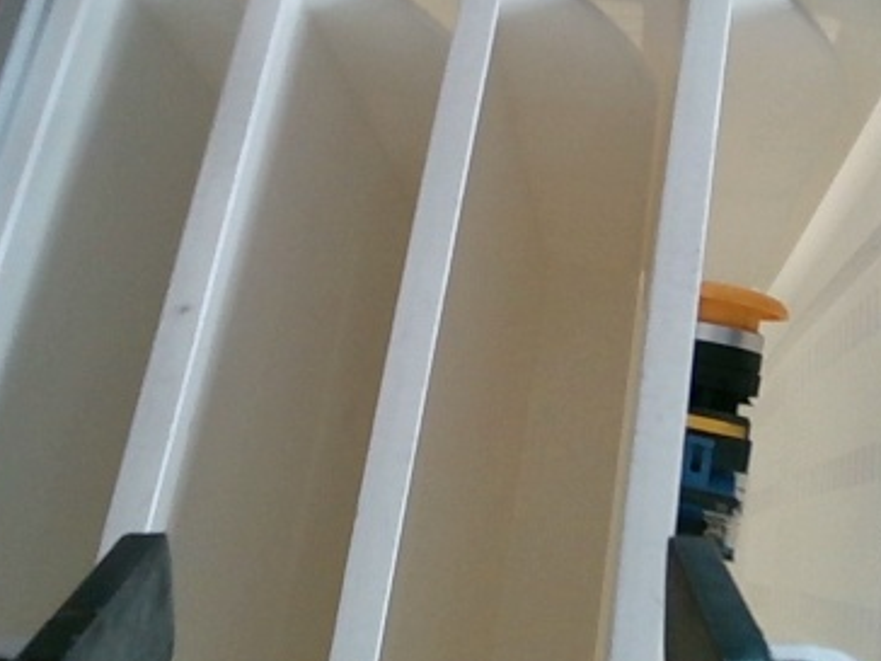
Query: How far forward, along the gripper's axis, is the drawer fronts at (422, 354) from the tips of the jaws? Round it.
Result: Still 9 centimetres.
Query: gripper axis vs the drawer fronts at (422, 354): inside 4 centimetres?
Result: Yes
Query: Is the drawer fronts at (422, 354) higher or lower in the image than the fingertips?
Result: In the image, the drawer fronts at (422, 354) appears higher than the fingertips.
